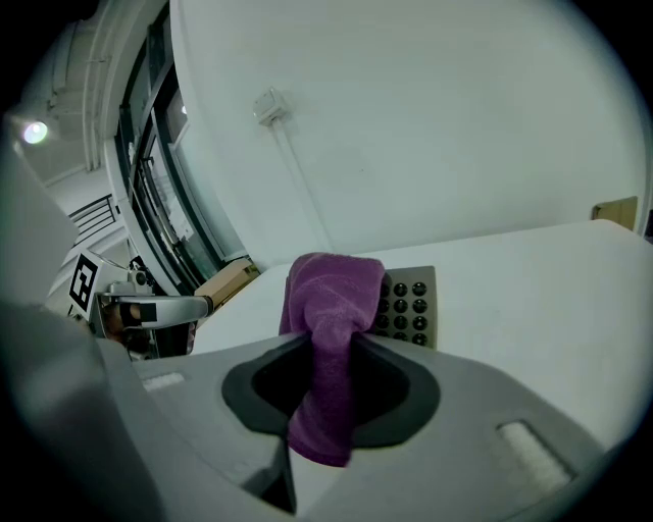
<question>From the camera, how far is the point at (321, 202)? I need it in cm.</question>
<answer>44.3</answer>
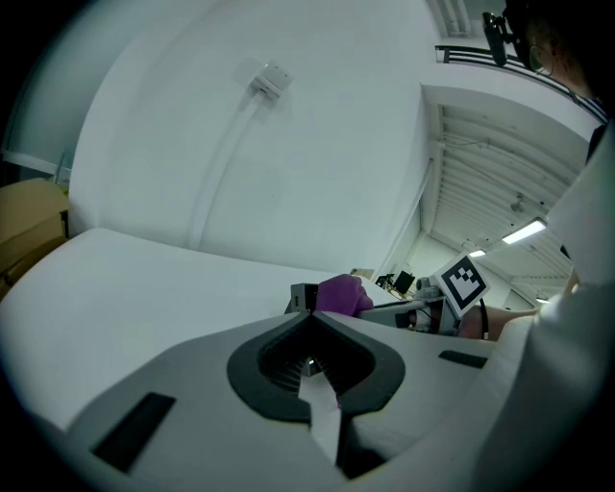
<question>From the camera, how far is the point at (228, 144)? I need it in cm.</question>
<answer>29.4</answer>
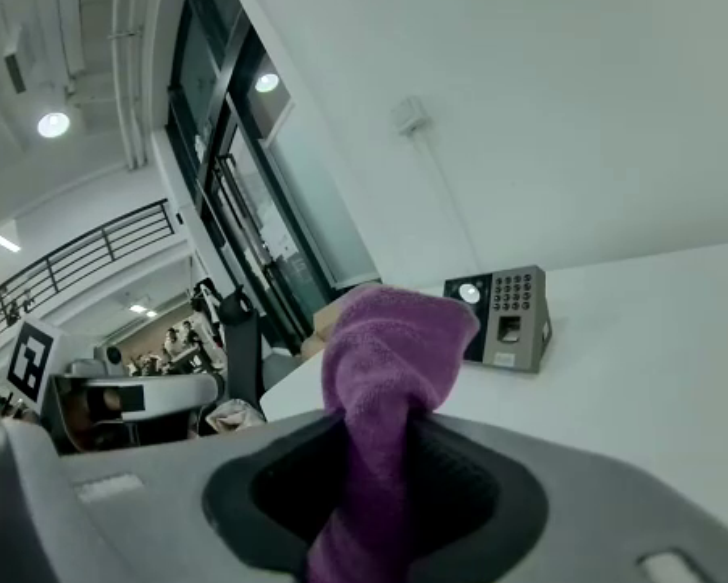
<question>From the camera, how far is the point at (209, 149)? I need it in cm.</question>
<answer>205.5</answer>
